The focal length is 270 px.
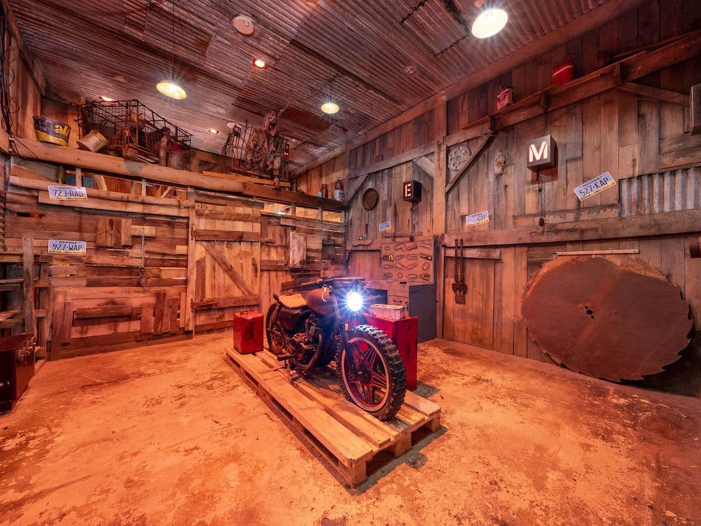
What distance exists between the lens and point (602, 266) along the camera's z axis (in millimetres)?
3474

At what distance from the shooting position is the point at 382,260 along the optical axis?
6.49m

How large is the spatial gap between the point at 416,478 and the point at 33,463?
280 cm

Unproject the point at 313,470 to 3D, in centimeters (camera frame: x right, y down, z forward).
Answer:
(-27, 151, 199)

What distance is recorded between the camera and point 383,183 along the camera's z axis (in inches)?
264

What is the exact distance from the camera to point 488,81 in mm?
4847

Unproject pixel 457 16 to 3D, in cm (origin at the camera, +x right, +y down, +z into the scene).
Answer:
(147, -339, 376)

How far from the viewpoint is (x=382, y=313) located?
307cm

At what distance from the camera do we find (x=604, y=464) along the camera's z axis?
204cm

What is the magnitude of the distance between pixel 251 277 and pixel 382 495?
5092mm

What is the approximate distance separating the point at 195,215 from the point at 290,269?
2.32m

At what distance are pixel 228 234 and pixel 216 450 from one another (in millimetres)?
4416

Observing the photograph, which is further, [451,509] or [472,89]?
[472,89]

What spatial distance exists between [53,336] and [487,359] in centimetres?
670

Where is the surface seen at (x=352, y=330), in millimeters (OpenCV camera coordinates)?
(20, 657, 2659)

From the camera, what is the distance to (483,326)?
486 centimetres

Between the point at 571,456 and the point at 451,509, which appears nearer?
the point at 451,509

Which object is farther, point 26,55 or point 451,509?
point 26,55

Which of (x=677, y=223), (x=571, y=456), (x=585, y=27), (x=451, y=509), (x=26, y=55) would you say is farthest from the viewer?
(x=26, y=55)

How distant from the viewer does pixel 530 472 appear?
1.97 m

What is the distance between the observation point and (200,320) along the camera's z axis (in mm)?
5533

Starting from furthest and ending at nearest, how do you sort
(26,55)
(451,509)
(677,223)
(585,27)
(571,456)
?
(26,55), (585,27), (677,223), (571,456), (451,509)

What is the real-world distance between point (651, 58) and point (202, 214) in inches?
281
